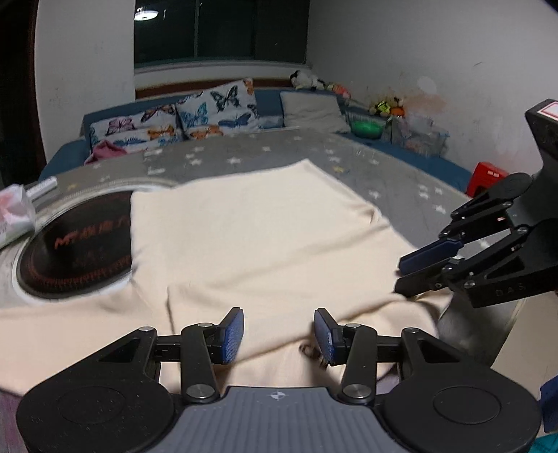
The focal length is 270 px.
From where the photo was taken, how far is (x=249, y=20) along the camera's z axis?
2.285 meters

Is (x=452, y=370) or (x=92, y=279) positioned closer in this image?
(x=452, y=370)

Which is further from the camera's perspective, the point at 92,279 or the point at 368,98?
the point at 368,98

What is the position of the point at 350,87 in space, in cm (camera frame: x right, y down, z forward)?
(73.6, -146.4, 247.3)

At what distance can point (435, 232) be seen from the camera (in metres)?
0.299

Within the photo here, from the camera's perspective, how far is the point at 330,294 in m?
0.194

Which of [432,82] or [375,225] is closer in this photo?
[375,225]

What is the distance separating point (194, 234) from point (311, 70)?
324.6 centimetres

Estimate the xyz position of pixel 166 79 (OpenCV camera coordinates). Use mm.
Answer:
(-1008, -1352, 2019)

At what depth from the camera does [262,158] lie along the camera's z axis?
0.495 m

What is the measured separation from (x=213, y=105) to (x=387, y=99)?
1.503 m

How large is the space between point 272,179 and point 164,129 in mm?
1558

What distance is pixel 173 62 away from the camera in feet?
6.956

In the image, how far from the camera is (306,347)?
0.148 m

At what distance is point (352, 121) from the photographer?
91.36 inches

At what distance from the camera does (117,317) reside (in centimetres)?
16.3

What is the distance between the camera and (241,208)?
0.311 m

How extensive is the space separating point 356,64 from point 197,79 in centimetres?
156.2

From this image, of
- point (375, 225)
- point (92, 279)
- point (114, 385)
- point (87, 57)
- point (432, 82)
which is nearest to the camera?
point (114, 385)

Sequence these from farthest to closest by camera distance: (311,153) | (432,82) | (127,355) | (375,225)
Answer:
1. (432,82)
2. (311,153)
3. (375,225)
4. (127,355)

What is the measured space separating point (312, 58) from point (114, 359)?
3436 mm

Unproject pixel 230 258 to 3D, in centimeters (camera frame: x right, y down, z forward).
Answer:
(-4.2, 2.8, 23.2)

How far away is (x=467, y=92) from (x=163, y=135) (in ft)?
7.299
